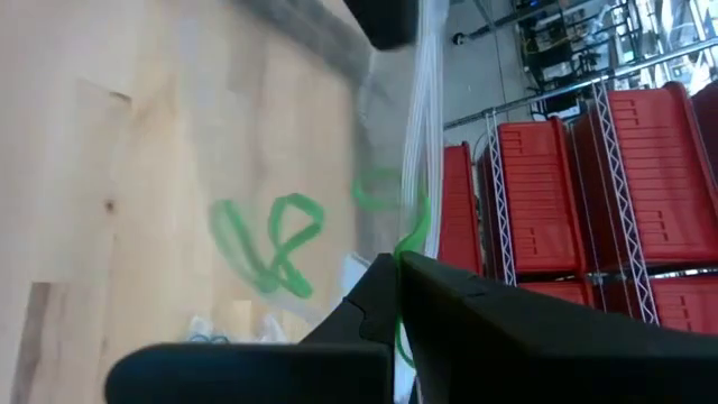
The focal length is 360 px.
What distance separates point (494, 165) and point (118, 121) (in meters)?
1.17

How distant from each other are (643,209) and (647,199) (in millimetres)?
34

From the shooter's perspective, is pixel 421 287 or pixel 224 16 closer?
pixel 421 287

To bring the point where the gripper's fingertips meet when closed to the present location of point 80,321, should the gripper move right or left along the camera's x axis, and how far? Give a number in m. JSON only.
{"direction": "left", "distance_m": 0.210}

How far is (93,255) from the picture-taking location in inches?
10.56

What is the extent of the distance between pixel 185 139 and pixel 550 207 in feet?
3.87

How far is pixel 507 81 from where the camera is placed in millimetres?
4199

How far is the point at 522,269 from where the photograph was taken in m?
1.18

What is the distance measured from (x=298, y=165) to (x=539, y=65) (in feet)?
15.24

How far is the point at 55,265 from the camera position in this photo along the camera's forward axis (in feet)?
0.82

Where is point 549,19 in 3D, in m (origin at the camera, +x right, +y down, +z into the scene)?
(2.081, -2.039, 3.979)

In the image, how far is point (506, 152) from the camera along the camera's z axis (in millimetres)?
1273

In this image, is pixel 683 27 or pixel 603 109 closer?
pixel 603 109

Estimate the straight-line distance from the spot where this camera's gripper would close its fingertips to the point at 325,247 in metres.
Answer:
0.38

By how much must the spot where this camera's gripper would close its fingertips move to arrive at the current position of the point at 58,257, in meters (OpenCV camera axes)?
(-0.222, 0.019, 0.143)

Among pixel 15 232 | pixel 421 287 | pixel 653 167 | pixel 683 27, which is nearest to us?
pixel 421 287

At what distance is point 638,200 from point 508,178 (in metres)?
0.37

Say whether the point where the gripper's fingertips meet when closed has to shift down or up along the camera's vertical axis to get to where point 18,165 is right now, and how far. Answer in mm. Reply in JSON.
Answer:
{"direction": "up", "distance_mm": 45}

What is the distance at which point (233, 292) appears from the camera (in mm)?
358

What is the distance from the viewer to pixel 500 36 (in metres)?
4.31

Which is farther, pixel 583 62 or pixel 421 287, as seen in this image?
pixel 583 62

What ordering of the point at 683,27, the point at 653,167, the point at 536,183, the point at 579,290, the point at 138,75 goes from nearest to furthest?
the point at 138,75 < the point at 653,167 < the point at 579,290 < the point at 536,183 < the point at 683,27

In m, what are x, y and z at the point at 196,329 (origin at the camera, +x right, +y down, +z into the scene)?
(-0.146, 0.111, 0.321)

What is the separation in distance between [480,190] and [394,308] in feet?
4.58

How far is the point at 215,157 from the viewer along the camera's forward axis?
368mm

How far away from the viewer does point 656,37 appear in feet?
12.29

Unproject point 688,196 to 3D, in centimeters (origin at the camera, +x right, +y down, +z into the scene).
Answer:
(92.8, -2.0, 101.9)
